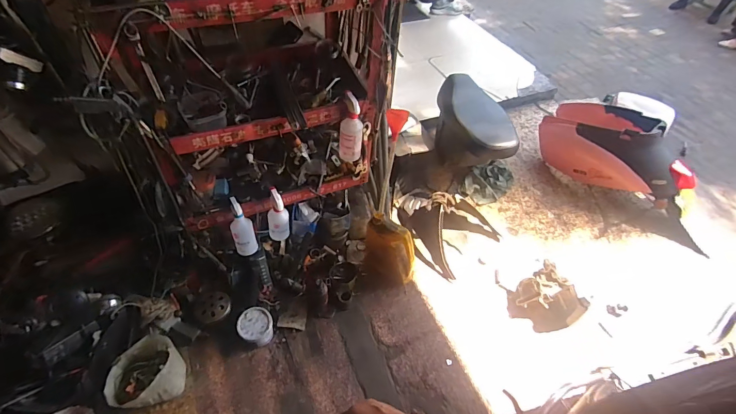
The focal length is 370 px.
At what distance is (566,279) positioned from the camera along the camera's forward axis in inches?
62.73

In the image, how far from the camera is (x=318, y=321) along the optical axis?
1408 mm

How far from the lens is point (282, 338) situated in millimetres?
1367

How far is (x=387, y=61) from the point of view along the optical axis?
104.2 cm

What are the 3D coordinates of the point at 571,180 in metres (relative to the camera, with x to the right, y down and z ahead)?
(1.051, -0.135, 1.920)

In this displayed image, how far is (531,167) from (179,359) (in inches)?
71.98

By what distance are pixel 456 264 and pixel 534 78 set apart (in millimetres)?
1545

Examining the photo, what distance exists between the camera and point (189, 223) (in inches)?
46.59

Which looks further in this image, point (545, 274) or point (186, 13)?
point (545, 274)

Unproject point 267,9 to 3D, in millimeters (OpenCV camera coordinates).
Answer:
(-229, -449, 846)

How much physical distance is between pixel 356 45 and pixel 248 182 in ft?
1.880

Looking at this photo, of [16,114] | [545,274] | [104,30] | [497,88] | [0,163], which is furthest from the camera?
[497,88]

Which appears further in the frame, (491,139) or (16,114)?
(491,139)

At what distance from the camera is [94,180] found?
124.1 centimetres

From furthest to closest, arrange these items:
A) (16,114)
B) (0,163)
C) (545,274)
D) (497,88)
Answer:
(497,88) → (545,274) → (16,114) → (0,163)

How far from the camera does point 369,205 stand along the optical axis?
5.492 feet

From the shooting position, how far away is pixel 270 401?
124.3cm

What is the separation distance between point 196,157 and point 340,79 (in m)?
0.536

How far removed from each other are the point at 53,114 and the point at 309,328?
1.054 meters

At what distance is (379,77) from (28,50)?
0.799 metres

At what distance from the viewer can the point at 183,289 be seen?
4.452 ft

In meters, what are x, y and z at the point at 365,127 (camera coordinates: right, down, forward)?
(-0.007, -0.256, 1.195)

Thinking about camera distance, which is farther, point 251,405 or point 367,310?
point 367,310
